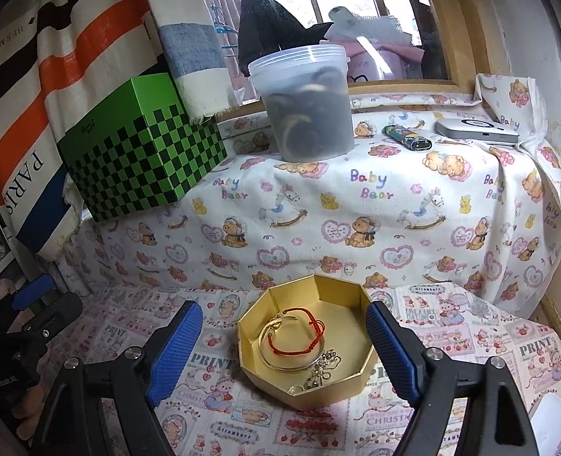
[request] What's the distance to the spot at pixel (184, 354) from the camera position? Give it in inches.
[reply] 3.4
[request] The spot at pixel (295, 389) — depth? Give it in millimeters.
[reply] 168
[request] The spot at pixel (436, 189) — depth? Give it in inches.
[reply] 6.8
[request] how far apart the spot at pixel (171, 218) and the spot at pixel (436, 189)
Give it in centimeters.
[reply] 27.6
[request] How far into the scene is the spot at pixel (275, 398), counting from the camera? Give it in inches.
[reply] 6.5
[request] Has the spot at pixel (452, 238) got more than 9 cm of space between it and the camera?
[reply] yes
